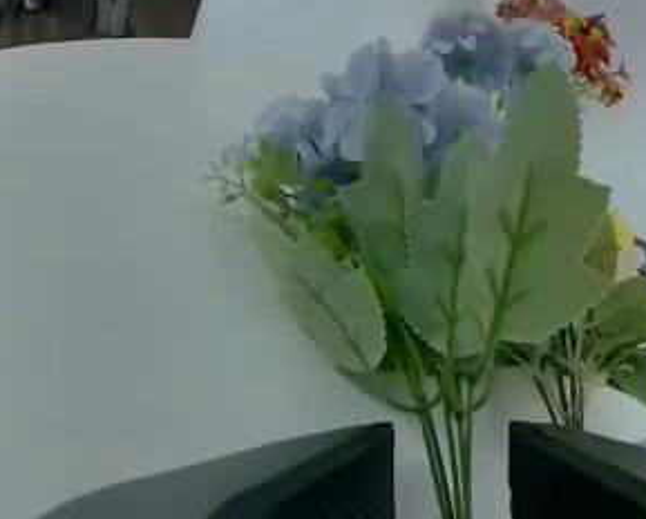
Input: does point (644, 365) exceed 0.22 m in distance from the camera
Reply YES or NO.
Output: NO
Input: Please determine whether point (381, 32) is closer to the camera than point (316, 43). Reply YES or NO.
Output: YES
Input: Report the point-to-point distance between point (629, 171) and point (347, 399).
Output: 0.433 m
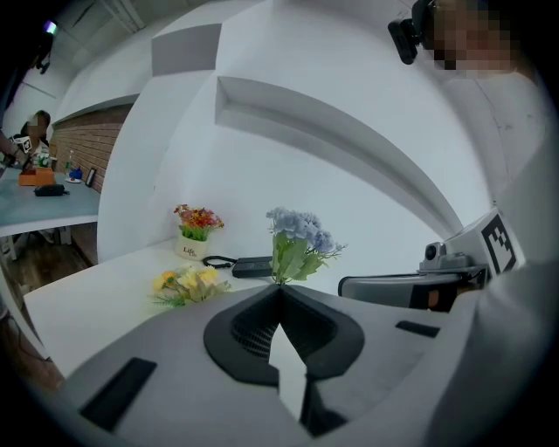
Input: does point (334, 322) exceed 0.1 m in distance from the camera
Reply YES or NO.
Output: NO
Input: Please determine whether point (293, 159) is closer to the camera than point (210, 284). Reply YES or NO.
Output: NO
Input: Report the point-to-point distance between point (210, 284) and point (212, 212).
Output: 0.330 m
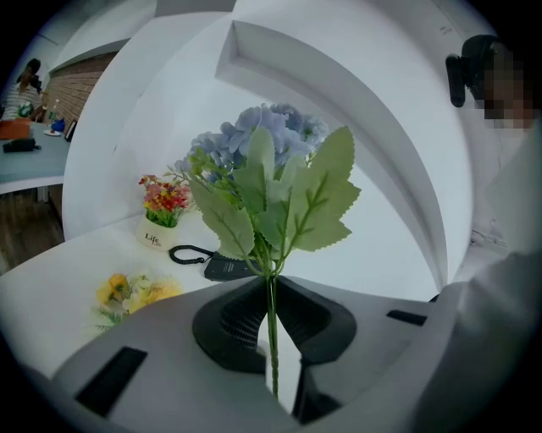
Input: does point (181, 231) exceed 0.6 m in distance from the camera
Reply YES or NO.
Output: NO
Input: Please determine whether point (372, 284) is closer to the camera than point (201, 204). Reply YES or NO.
Output: NO
Input: Report the point-to-point distance between point (201, 204) and point (372, 284).
Output: 0.915 m
